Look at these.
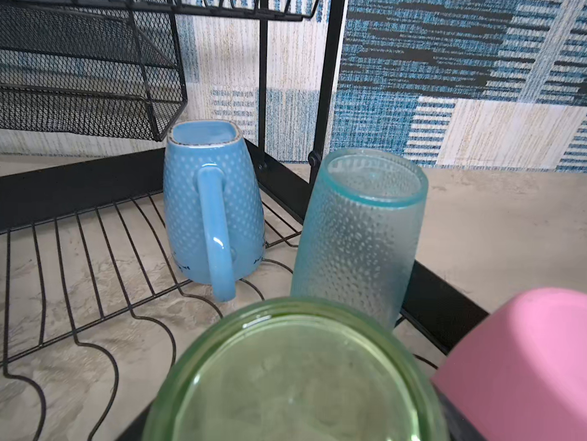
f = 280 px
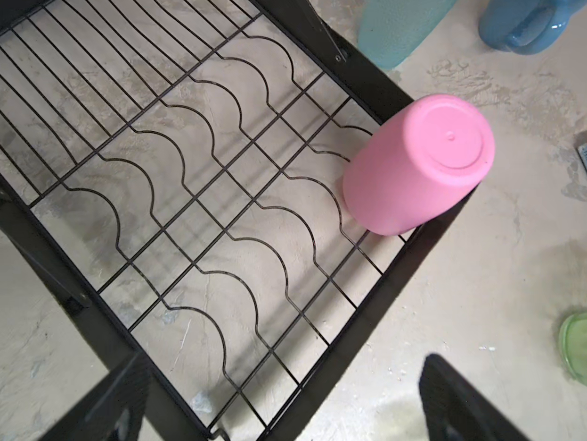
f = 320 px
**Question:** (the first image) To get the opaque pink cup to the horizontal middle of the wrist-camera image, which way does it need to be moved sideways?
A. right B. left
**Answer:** B.

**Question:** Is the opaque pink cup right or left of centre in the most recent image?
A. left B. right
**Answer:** B.

